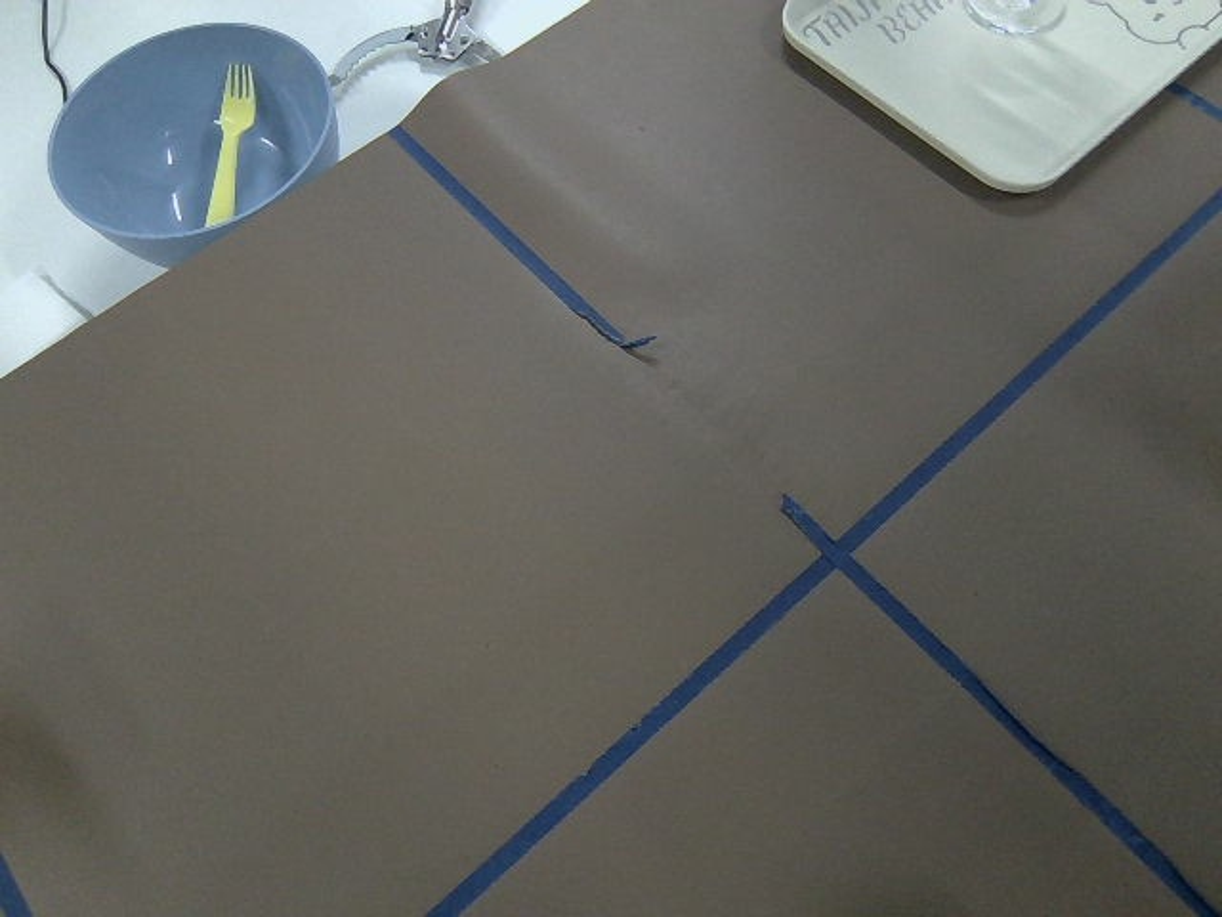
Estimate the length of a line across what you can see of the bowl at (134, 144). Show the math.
Real size: about 19.5 cm
Opposite edges: (71, 209), (311, 53)
Size in pixels = sqrt((311 - 71)^2 + (209 - 53)^2) = 286 px
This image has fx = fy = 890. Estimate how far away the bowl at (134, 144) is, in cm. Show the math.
Distance = focal length * real size / size in pixels = 890 * 19.5 / 286 = 60.7 cm
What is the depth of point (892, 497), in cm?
46.8
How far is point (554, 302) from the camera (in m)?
0.53
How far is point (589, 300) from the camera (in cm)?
52.7
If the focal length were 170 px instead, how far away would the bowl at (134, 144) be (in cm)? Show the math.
Distance = focal length * real size / size in pixels = 170 * 19.5 / 286 = 11.6 cm
